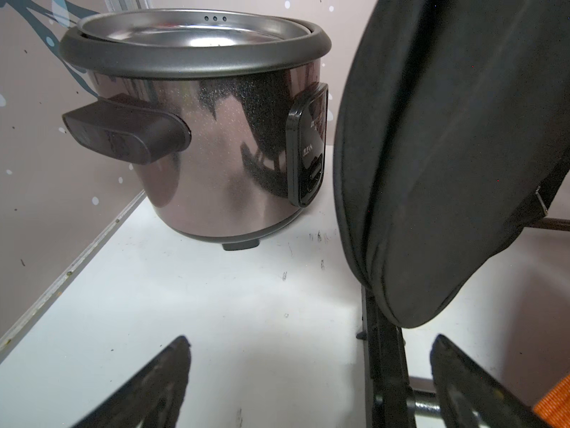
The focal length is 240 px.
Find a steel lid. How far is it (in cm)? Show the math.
Location: (252, 48)
Endpoints: (60, 44), (330, 44)
Size in pixels = 330 - 60 = 270 px
True size: about 18.0 cm
Distance from the camera = focal length * true size / size in pixels = 240 * 18.0 / 270 = 16.0 cm
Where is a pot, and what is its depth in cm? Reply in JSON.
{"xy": [209, 109], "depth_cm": 15.5}
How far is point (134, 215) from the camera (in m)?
0.296
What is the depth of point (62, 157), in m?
0.283
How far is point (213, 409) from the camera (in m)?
0.161
